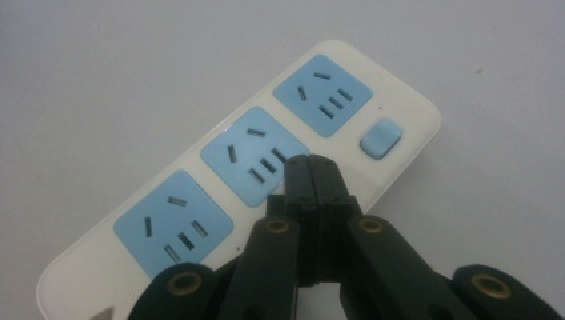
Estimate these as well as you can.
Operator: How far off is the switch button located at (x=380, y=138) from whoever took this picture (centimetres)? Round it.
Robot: 12 centimetres or so.
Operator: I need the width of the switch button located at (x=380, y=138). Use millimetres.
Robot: I'd estimate 12 millimetres.
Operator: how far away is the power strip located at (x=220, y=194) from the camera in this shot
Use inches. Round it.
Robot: 4 inches.
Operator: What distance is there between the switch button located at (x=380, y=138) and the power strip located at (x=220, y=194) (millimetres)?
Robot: I'd say 70 millimetres.
